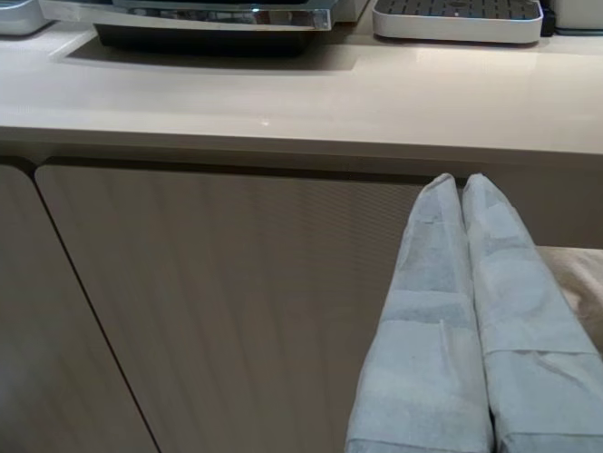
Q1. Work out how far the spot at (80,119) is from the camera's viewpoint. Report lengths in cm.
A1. 55.8

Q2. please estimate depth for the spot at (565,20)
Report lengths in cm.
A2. 63.2

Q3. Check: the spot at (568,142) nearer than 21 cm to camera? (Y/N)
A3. N

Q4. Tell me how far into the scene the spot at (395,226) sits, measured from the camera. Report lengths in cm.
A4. 51.5

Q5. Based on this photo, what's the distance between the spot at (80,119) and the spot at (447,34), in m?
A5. 0.375

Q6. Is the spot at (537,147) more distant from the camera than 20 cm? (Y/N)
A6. Y

